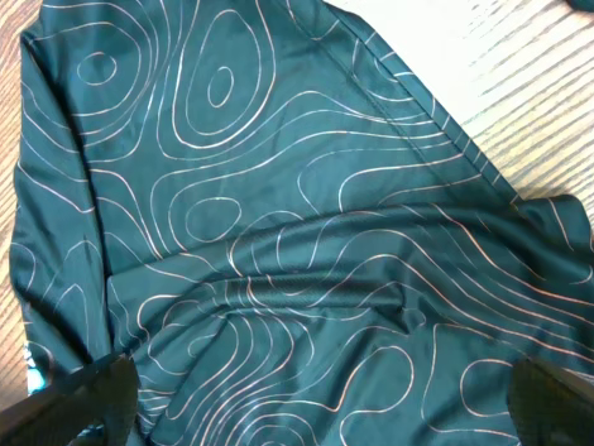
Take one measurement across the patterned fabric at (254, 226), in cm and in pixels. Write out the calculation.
True size ≈ 39.6 cm
Edge pixels: (15, 226), (589, 226)
Apparent size = 589 - 15 = 574 px
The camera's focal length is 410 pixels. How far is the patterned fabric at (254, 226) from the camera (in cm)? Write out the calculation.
Distance from the camera = focal length · true size / apparent size = 410 · 39.6 / 574 = 28.3 cm
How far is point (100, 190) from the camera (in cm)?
29.6
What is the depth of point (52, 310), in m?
0.322
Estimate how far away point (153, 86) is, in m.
0.271
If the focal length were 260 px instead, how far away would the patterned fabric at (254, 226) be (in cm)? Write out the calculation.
Distance from the camera = focal length · true size / apparent size = 260 · 39.6 / 574 = 17.9 cm
